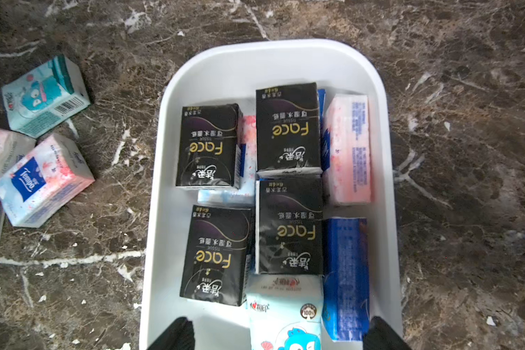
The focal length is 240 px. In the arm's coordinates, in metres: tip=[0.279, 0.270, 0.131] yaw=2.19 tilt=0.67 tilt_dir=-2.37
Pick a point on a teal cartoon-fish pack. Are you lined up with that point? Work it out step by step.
Teal cartoon-fish pack: pixel (286, 332)
Spot straight below the gripper: (288, 293)
Offset right in the image: about -0.002 m
Offset up in the image: about -0.025 m
Image right, in the arm's axes = (cos(yaw), sin(yaw)) = (cos(2.19), sin(2.19)) = (-0.580, 0.814)
Image up, in the arm's axes = (-sin(yaw), cos(yaw)) = (-0.814, -0.580)
Move = offset right * image right + offset up * image up = -0.002 * (-0.580, 0.814) + (-0.025) * (-0.814, -0.580) = (0.022, 0.013) m
Target = tip + move = (0.279, 0.270) + (0.022, 0.013) = (0.301, 0.283) m
Length of the move = sqrt(0.022^2 + 0.013^2) = 0.026 m
Lined up (within 0.02 m)? 0.026 >= 0.02, so no
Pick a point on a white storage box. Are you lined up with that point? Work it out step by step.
White storage box: pixel (269, 52)
Spot straight below the gripper: (288, 293)
Offset right in the image: about -0.014 m
Offset up in the image: about 0.162 m
Image right, in the arm's axes = (cos(yaw), sin(yaw)) = (cos(2.19), sin(2.19)) = (-0.580, 0.814)
Image up, in the arm's axes = (-sin(yaw), cos(yaw)) = (-0.814, -0.580)
Move = offset right * image right + offset up * image up = -0.014 * (-0.580, 0.814) + 0.162 * (-0.814, -0.580) = (-0.124, -0.105) m
Target = tip + move = (0.279, 0.270) + (-0.124, -0.105) = (0.155, 0.165) m
Length of the move = sqrt((-0.124)^2 + (-0.105)^2) = 0.162 m
Lined up (within 0.02 m)? 0.162 >= 0.02, so no
